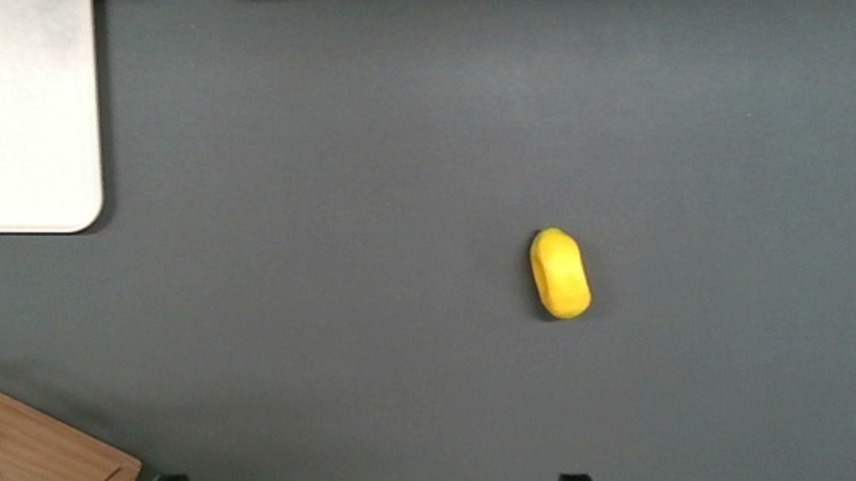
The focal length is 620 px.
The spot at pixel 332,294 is 0.00 m above the table.
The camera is 0.60 m above the table.
